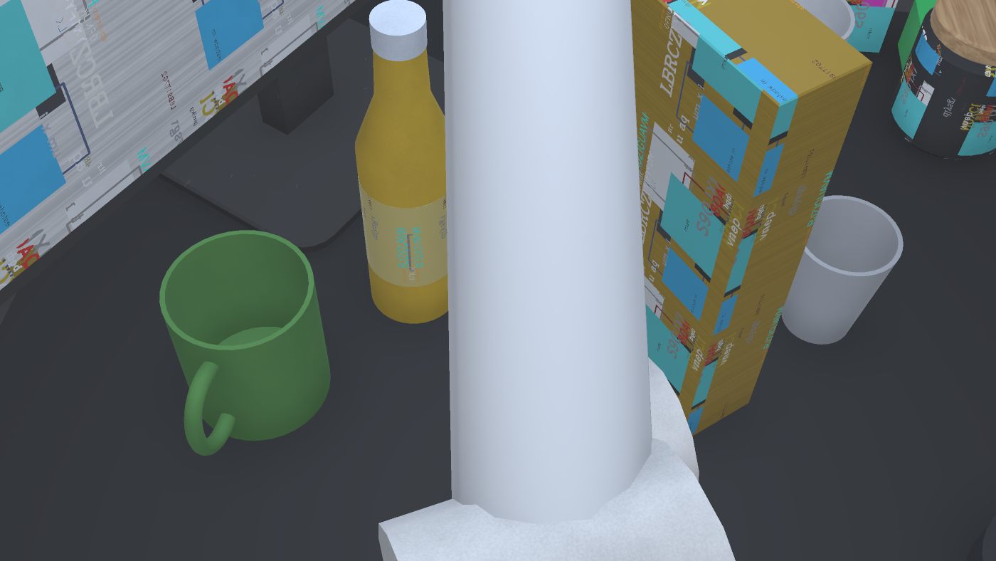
I'd like the distance from the camera to the mug at pixel (241, 310). In meters, please.
=> 0.719m from the camera.
I'd like the distance from the camera to the cup at pixel (844, 247). In meters, please.
=> 0.734m from the camera.
I'd like the distance from the camera to the surface at (795, 305). In meters, please.
=> 0.725m from the camera.
I'd like the distance from the camera to the bottle at pixel (403, 171). In meters, please.
=> 0.635m from the camera.
I'd like the distance from the camera to the surface at (496, 455). In meters, please.
=> 0.323m from the camera.
I'd like the distance from the camera to the surface at (3, 98). In meters, please.
=> 0.583m from the camera.
Depth check: which is nearer the camera, the surface at (982, 496) or the surface at (647, 447)?
=> The surface at (647, 447) sits closer.
Tell me the distance between the bottle at pixel (403, 171) and the mug at pixel (241, 310). In meters, please.
=> 0.162m or so.
